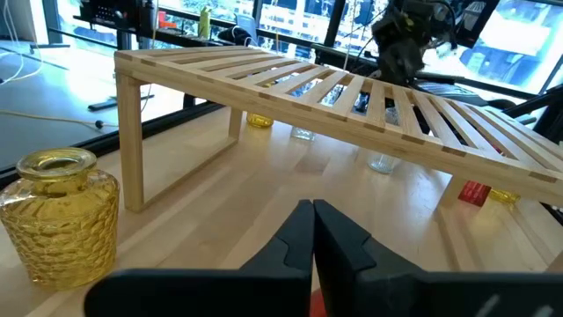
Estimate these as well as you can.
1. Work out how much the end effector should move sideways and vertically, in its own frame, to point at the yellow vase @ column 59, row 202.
Move the gripper 16.4 cm to the left and 3.7 cm down.
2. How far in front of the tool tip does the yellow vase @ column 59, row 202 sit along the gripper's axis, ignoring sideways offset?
7.4 cm from the fingertips.
